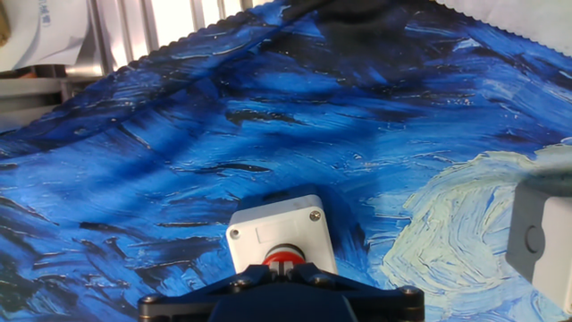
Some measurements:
How far is the surface at <492, 277> from me, looking through this camera?
Answer: 0.362 m
Report the depth value at the surface at <165, 162>.
Answer: 0.342 m
Depth to the surface at <356, 264>, please.
Answer: 0.361 m
Please tell me the depth of the surface at <308, 49> as seen from the camera.
Answer: 0.326 m
In this photo, does the surface at <434, 207> lie less than 0.59 m from the point the shot was taken from? (Y/N)
Answer: Y
how far is it the surface at <66, 256> to the surface at <11, 246>
Answer: 0.049 m
